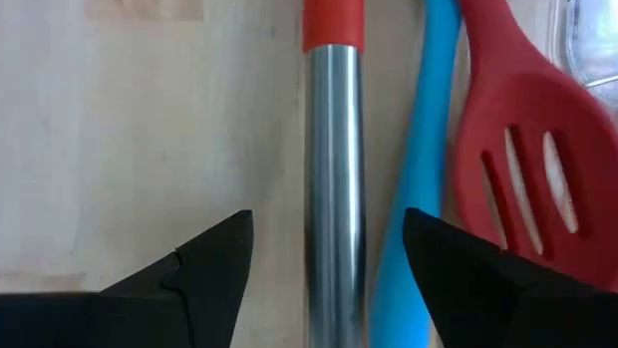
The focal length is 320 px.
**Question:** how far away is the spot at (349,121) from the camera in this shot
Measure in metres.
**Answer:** The spot at (349,121) sits about 0.096 m away.

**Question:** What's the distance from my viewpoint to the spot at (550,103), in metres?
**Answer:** It's about 0.102 m away.

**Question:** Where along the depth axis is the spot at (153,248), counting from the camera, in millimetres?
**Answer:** Estimated at 114 mm.

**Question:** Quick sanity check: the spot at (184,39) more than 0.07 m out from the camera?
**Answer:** Yes.

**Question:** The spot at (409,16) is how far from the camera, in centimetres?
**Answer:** Maybe 12.0 cm.

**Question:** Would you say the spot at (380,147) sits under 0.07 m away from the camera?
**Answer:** No.

